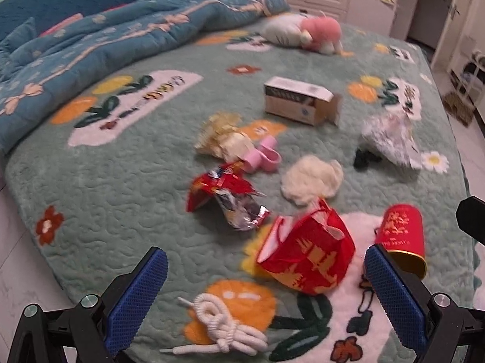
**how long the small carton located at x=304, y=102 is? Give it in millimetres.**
139

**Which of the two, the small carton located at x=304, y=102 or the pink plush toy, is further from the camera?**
pink plush toy

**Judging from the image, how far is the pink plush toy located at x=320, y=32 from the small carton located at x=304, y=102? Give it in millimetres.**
452

